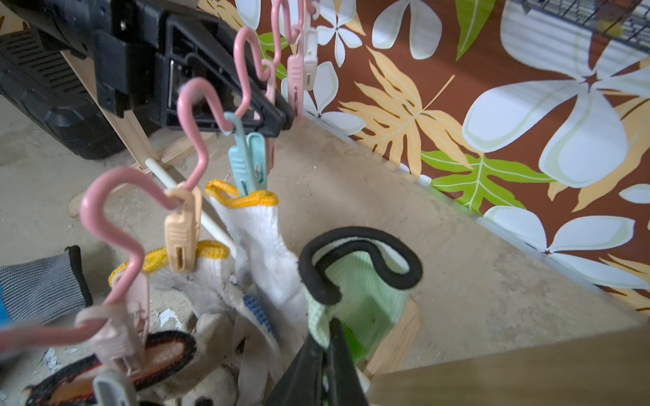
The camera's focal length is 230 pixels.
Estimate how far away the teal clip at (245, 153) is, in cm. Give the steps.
Real span ≈ 2.7 cm
Opposite edges: (228, 155), (265, 151)
Apparent span = √((265 − 228)² + (155 − 151)²) = 37 px
Depth = focal length × real span / apparent span = 230 × 2.7 / 37 = 16.8 cm
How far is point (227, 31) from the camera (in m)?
0.166
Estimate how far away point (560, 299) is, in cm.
34.3
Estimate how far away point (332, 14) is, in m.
0.378
